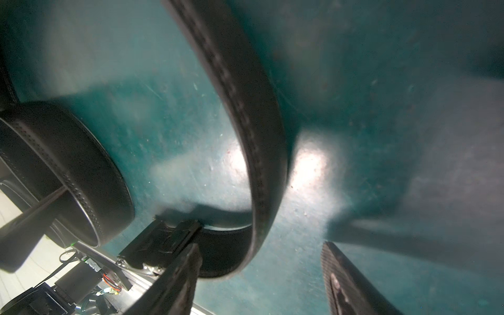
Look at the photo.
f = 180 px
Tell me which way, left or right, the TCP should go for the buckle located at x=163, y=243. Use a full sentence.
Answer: In this image, the buckle located at x=163, y=243 sits on the gripper's left.
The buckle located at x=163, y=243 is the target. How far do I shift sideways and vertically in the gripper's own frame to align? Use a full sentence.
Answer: The in-plane displacement from the gripper axis to the buckle located at x=163, y=243 amounts to 0.079 m left and 0.042 m down.
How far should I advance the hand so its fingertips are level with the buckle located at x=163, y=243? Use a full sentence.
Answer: The remaining forward travel before the fingers are even with the buckle located at x=163, y=243 is 0.040 m.
